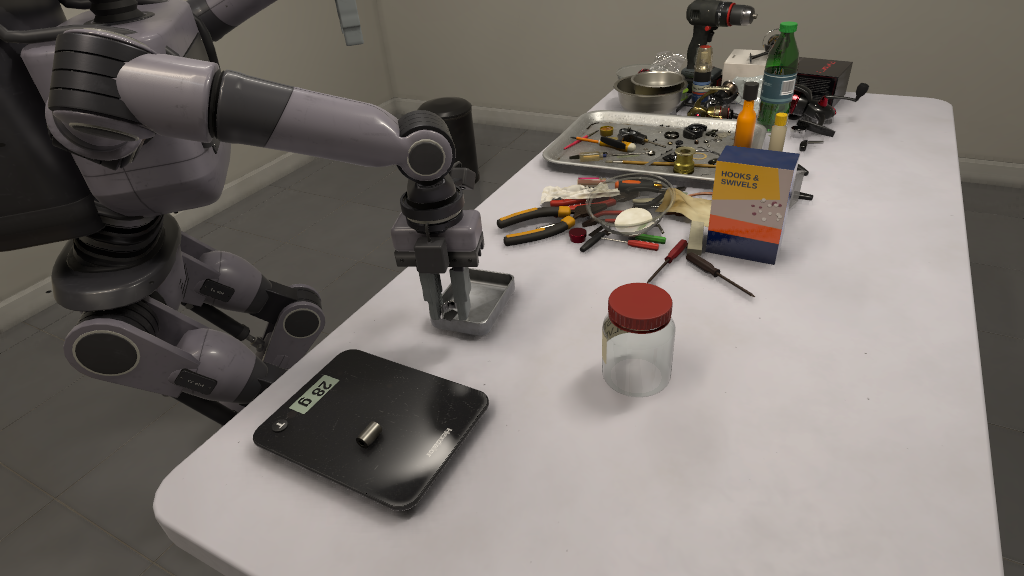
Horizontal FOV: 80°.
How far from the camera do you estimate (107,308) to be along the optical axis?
1.01 m

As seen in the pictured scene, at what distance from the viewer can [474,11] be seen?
3238 mm

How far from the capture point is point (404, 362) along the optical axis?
2.545 feet

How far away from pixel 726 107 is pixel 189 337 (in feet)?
4.10

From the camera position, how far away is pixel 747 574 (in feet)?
1.70

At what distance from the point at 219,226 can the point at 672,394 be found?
2583 millimetres

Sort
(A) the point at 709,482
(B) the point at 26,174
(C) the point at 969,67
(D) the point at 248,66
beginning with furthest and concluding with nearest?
1. (D) the point at 248,66
2. (C) the point at 969,67
3. (B) the point at 26,174
4. (A) the point at 709,482

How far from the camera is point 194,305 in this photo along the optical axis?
1.38 metres

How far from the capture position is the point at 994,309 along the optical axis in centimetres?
189.5

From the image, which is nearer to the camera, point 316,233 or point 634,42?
point 316,233

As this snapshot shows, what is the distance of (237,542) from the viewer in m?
0.58

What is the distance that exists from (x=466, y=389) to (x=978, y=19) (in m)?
2.65

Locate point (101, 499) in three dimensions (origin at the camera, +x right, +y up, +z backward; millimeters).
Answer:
(-1047, -539, -1555)

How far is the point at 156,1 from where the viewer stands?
3.486 feet

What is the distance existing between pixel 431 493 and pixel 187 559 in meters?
1.11

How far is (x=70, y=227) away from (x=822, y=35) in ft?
8.93

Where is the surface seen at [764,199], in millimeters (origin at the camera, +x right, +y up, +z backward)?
(350, 123, -844)

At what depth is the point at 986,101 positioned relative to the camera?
2.40 m

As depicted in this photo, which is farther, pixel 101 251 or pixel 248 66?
pixel 248 66

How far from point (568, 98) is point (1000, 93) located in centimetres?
184.2

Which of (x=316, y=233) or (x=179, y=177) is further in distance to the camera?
(x=316, y=233)

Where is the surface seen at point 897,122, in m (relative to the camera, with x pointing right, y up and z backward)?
(0.812, 0.349, -1.285)

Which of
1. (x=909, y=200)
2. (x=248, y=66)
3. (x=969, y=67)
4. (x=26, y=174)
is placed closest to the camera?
(x=26, y=174)
